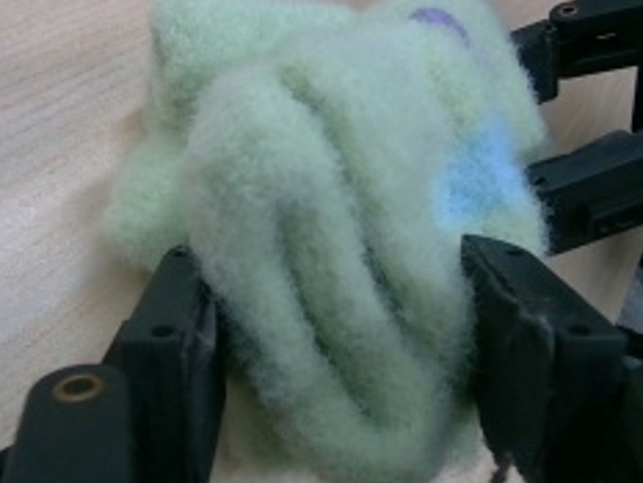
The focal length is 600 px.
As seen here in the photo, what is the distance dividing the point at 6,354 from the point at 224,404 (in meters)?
0.039

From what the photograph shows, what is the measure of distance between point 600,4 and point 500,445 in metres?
0.129

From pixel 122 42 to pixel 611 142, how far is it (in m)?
0.113

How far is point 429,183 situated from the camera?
93mm

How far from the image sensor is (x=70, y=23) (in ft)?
0.427

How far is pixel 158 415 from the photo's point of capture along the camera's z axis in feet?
0.225

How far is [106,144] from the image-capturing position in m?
0.123

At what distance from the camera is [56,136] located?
0.118 meters

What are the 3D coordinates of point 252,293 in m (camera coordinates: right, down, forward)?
(-0.010, 0.007, 0.084)

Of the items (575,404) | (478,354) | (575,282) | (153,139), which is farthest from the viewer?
(575,282)

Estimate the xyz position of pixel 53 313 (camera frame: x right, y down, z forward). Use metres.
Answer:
(-0.048, 0.013, 0.104)

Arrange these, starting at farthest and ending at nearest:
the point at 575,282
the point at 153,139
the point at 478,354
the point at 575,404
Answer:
the point at 575,282 > the point at 153,139 > the point at 478,354 > the point at 575,404

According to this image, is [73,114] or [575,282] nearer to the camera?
[73,114]

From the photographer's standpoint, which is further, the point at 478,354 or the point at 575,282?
the point at 575,282

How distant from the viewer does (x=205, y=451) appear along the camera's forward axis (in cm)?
7.6

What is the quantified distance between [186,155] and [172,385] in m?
0.033

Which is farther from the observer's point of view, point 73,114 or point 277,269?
point 73,114

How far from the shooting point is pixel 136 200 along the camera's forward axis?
0.339ft

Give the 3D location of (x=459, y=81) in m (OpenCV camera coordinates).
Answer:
(0.023, -0.027, 0.101)

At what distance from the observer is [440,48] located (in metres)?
0.102

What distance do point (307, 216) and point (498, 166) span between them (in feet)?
0.125

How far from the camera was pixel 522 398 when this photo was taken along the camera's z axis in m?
0.074
